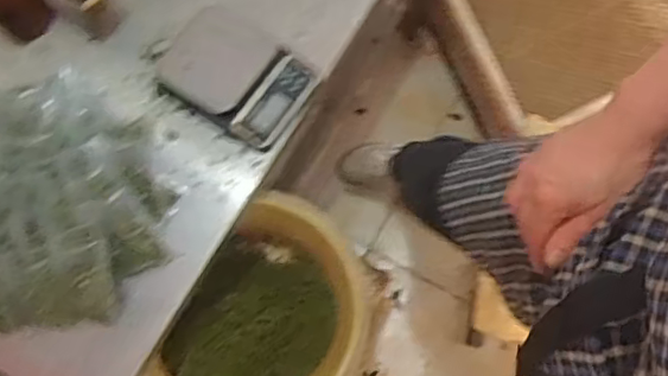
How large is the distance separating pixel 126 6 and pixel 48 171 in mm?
376

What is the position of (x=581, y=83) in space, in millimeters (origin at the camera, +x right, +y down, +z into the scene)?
(514, -216, 1346)

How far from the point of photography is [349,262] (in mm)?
1154

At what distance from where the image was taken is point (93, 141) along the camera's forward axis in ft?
3.163

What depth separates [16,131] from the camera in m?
0.992

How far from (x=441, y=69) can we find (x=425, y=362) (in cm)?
69.0

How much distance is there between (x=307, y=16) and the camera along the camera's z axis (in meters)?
1.119

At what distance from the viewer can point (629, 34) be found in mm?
1277

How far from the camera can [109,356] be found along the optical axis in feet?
3.256

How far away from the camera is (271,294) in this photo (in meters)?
1.174

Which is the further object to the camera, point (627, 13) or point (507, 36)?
point (507, 36)

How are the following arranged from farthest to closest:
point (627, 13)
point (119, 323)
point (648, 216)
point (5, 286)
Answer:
1. point (627, 13)
2. point (119, 323)
3. point (5, 286)
4. point (648, 216)

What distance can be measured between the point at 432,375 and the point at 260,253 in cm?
43.3

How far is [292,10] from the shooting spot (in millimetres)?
1128

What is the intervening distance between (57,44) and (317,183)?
0.605 metres

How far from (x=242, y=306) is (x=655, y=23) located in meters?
0.963

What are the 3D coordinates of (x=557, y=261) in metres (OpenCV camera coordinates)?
(0.167, 0.055, 0.492)

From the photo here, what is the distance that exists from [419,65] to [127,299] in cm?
91.9

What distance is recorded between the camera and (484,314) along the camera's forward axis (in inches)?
39.15

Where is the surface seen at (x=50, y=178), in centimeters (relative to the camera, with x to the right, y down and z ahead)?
(-39.4, -1.4, 95.3)

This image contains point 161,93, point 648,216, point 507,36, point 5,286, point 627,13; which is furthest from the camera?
point 507,36

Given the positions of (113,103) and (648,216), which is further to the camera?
(113,103)

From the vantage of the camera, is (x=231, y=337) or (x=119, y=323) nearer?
(x=119, y=323)
